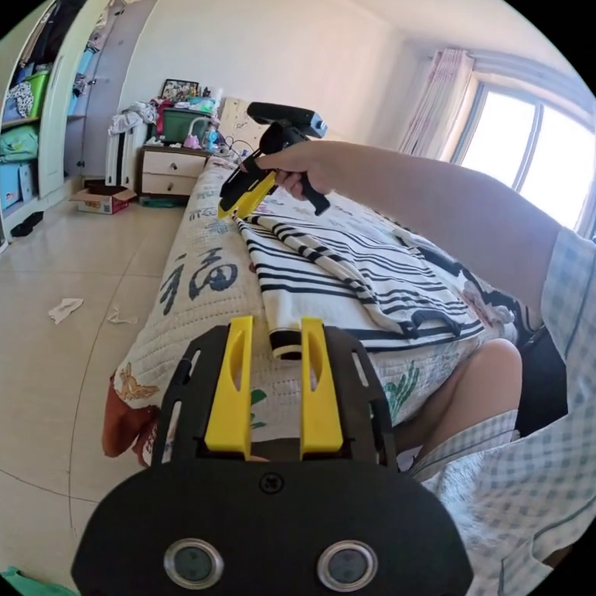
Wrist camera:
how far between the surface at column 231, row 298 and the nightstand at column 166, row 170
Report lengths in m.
1.812 m.
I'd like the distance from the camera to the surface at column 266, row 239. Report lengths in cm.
31.5 cm.
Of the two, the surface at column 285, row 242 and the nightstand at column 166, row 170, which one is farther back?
The nightstand at column 166, row 170.
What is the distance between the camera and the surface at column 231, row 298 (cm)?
19.3 cm.
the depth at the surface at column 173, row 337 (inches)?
6.8 in.
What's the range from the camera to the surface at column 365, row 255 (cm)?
45.8 cm.
